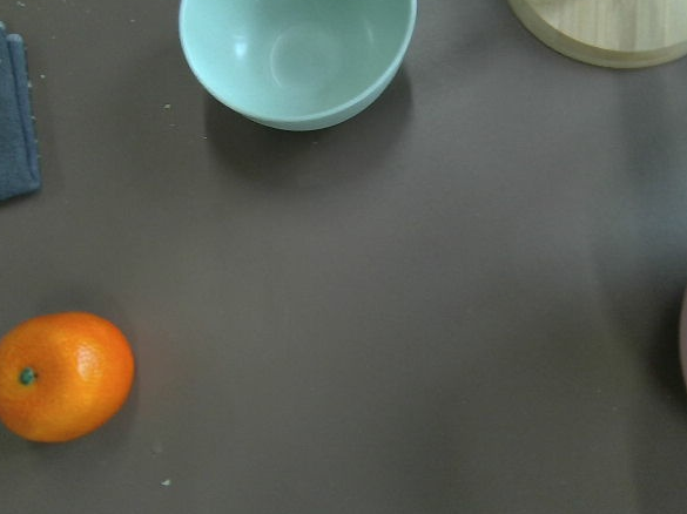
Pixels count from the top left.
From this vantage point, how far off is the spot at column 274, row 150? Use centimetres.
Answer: 34.4
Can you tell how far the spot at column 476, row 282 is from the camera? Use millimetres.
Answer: 317
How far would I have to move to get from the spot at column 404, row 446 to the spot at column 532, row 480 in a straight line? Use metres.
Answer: 0.071
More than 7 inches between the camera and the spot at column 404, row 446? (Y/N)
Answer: Y
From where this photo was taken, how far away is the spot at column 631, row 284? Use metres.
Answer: 0.306
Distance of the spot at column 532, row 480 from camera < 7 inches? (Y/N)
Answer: N
